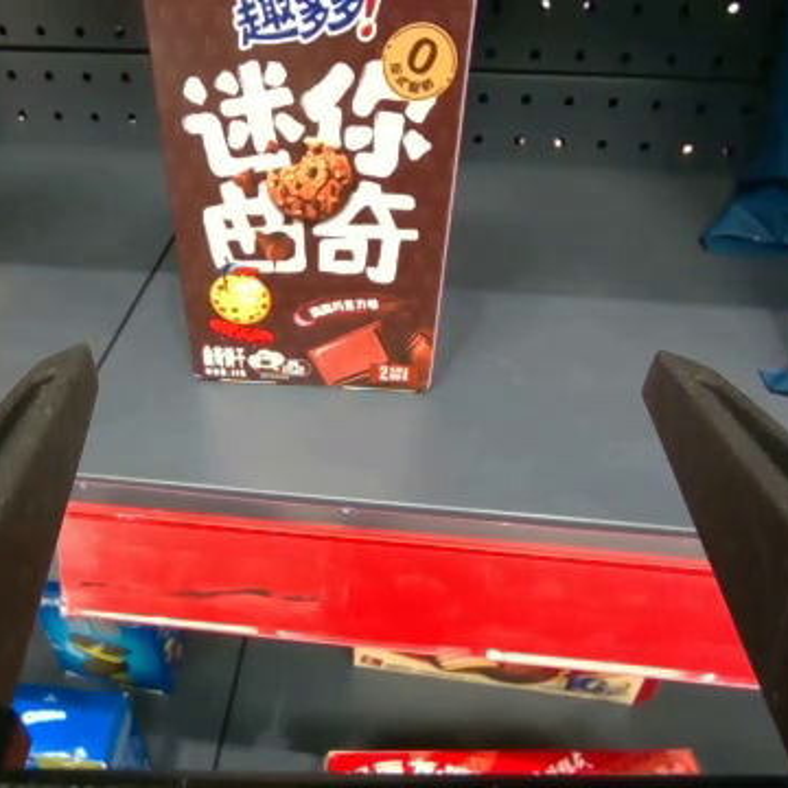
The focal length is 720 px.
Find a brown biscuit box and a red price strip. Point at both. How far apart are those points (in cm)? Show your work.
Brown biscuit box: pixel (311, 187), depth ~ 23.7 cm
Red price strip: pixel (351, 581), depth ~ 23.7 cm
Gap in the image plane ~ 13.1 cm
Depth gap = 23.7 - 23.7 = 0.0 cm
Distance = sqrt(gap in the image plane**2 + depth gap**2) = sqrt(13.1**2 + 0.0**2) = 13.1 cm
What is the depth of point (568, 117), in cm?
45.7
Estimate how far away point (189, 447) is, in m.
0.255
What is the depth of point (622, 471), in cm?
24.6
